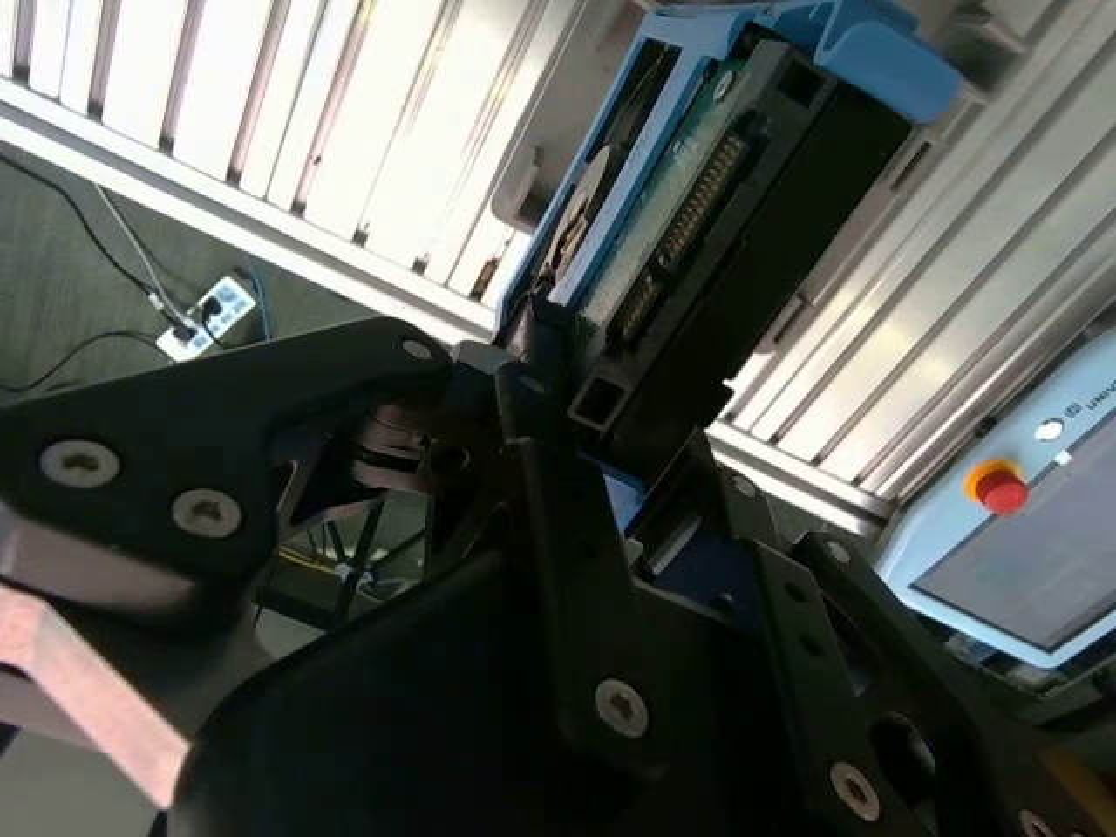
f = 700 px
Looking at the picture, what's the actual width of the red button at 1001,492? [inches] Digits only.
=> 1.2
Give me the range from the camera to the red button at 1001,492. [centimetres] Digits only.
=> 46.2
